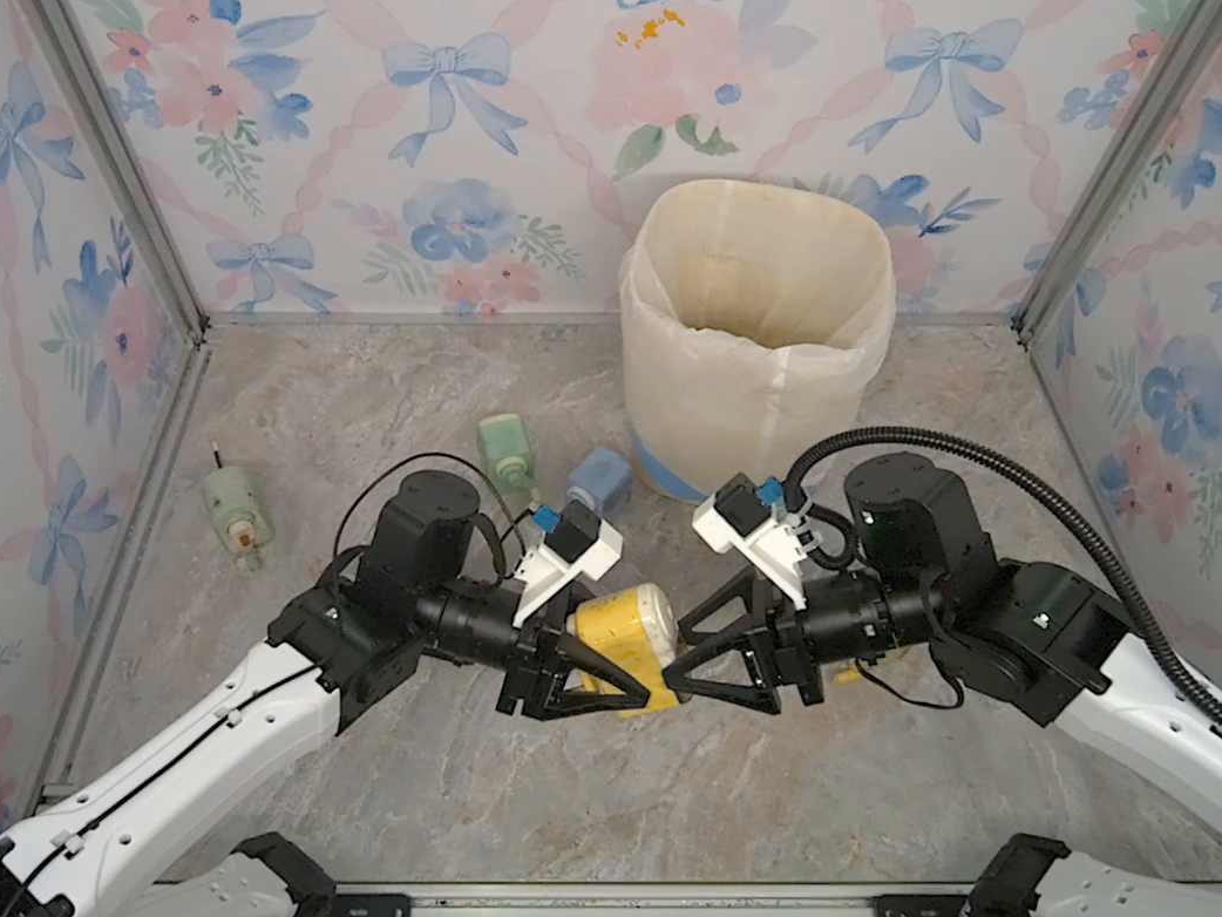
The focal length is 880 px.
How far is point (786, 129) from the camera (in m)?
1.05
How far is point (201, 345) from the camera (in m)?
1.24
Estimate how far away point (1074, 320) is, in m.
1.18
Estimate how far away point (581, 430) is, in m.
1.11
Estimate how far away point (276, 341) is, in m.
1.21
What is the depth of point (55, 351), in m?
0.95
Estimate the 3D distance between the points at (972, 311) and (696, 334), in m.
0.67
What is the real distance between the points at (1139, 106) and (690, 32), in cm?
52.5
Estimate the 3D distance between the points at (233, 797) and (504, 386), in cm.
72.5
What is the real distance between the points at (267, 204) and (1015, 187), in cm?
94.8
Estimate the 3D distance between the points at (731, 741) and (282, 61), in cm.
86.9
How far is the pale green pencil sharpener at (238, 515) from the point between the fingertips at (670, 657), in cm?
53.0
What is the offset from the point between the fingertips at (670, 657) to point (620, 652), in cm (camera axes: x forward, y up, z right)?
-2.5, 1.0, -3.7
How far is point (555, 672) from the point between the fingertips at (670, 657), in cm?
9.1
